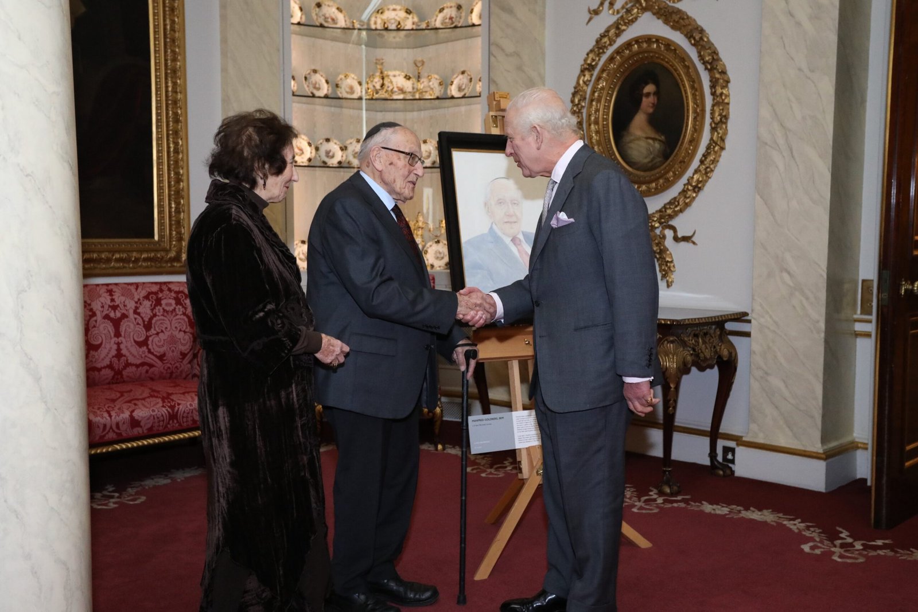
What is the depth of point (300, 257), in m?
5.812
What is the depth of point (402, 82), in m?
6.059
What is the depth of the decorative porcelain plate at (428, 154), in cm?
597.3
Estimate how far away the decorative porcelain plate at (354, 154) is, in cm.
598.8
